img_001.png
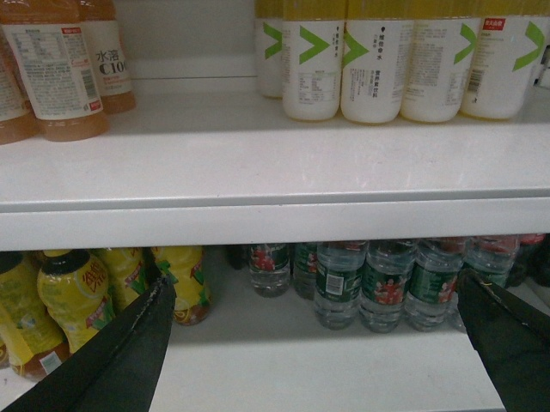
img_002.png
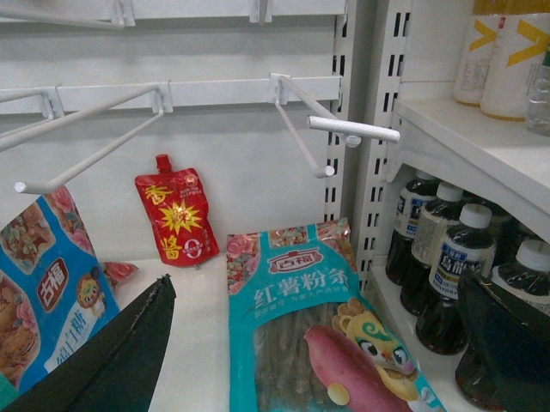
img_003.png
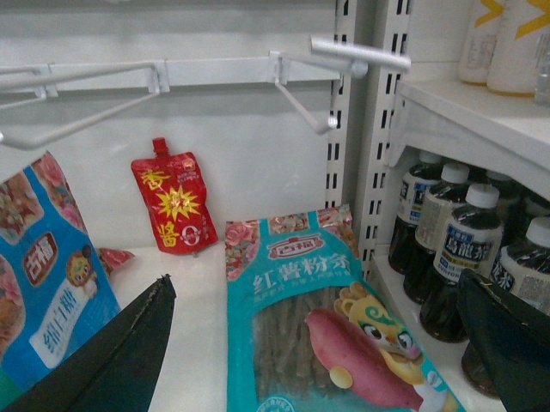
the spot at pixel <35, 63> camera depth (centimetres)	40.3
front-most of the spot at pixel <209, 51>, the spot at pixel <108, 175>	spot at pixel <209, 51>
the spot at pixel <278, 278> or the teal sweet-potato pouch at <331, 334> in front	teal sweet-potato pouch at <331, 334>
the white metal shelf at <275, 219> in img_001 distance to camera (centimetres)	24.9
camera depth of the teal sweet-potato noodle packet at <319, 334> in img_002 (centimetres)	36.4
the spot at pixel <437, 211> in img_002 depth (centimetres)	44.2
